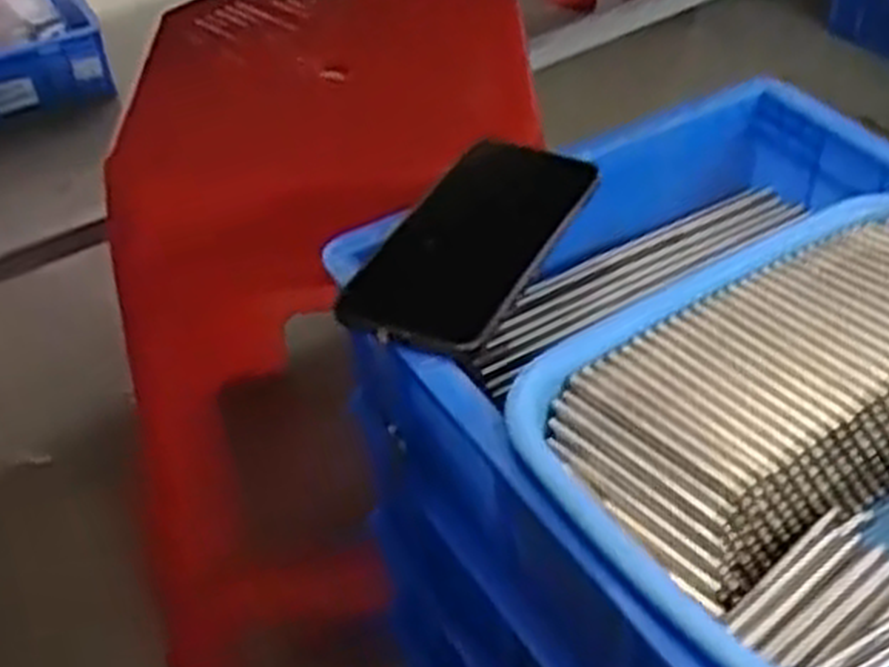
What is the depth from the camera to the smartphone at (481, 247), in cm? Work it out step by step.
Opposite edges: (558, 153), (390, 339)
True size across the line of sight ~ 12.3 cm
Size in pixels = sqrt((558 - 390)**2 + (339 - 153)**2) = 251 px
Focal length ~ 1110 px
Distance = focal length * true size / size in pixels = 1110 * 12.3 / 251 = 54.4 cm
